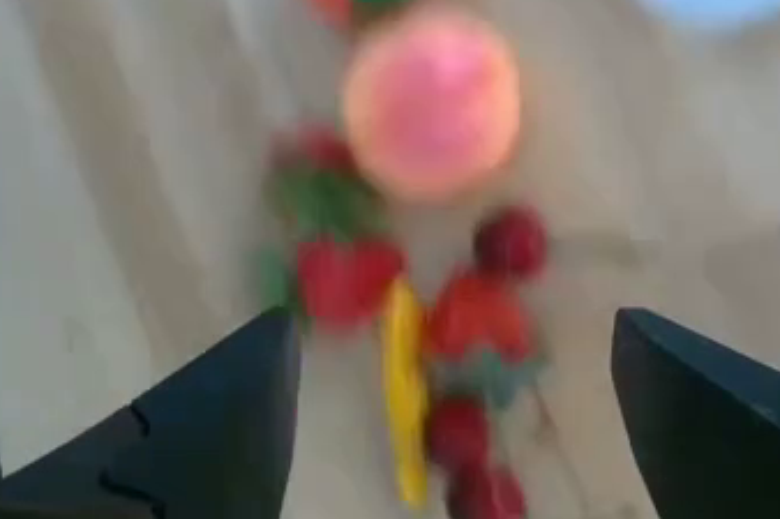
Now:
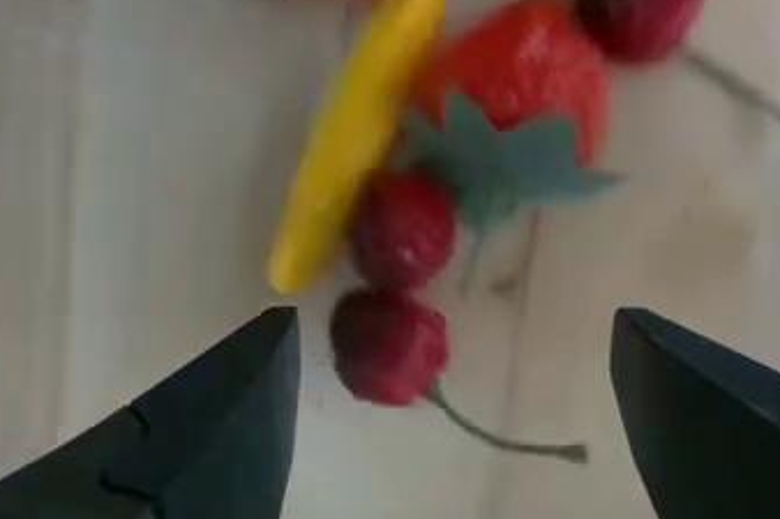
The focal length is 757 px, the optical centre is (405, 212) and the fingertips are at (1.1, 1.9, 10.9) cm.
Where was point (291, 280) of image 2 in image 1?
[415, 493]
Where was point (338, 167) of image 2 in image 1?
[407, 419]
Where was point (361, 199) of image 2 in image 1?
[425, 431]
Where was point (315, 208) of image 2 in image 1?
[407, 448]
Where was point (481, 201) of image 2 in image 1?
[493, 394]
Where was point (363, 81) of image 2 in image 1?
[395, 364]
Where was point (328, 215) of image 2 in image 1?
[414, 448]
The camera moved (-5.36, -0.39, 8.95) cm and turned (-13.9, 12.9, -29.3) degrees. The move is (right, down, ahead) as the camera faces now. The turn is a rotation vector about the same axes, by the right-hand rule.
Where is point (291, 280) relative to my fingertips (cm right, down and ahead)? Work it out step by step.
In image 1: (415, 493)
Lens distortion: small
Without the rotation = (415, 493) rotated by (13.9, -12.9, 29.3) degrees = (160, 239)
Shift in x = 160 - 291 = -131 px
Pixels from centre = 160 - 405 = -245 px
Depth = (focal length * move right - pixels from centre * move ahead) / shift = (757 * (-5.36) - (-245) * 8.95) / (-131) = (-4057.52 - (-2192.75)) / (-131) = -1864.77 / (-131) = 14.2 cm
Right of the camera = (x - centre x) * depth / focal length = (291 - 405) * 14.2 / 757 = -2.1 cm
Down from the camera = (y - centre y) * depth / focal length = (280 - 212) * 14.2 / 757 = 1.3 cm
Offset = (right, down, depth) - fingertips = (-2.1, 1.3, 14.2) - (1.1, 1.9, 10.9) = (-3.2, -0.6, 3.3) cm
Between the fingers? no
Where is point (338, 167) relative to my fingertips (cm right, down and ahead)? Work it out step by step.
In image 1: (407, 419)
Lens distortion: small
Without the rotation = (407, 419) rotated by (13.9, -12.9, 29.3) degrees = (186, 173)
Shift in x = 186 - 338 = -152 px
Pixels from centre = 186 - 405 = -219 px
Depth = (focal length * move right - pixels from centre * move ahead) / shift = (757 * (-5.36) - (-219) * 8.95) / (-152) = (-4057.52 - (-1960.05)) / (-152) = -2097.47 / (-152) = 13.8 cm
Right of the camera = (x - centre x) * depth / focal length = (338 - 405) * 13.8 / 757 = -1.2 cm
Down from the camera = (y - centre y) * depth / focal length = (167 - 212) * 13.8 / 757 = -0.8 cm
Offset = (right, down, depth) - fingertips = (-1.2, -0.8, 13.8) - (1.1, 1.9, 10.9) = (-2.3, -2.7, 2.9) cm
Between the fingers? no
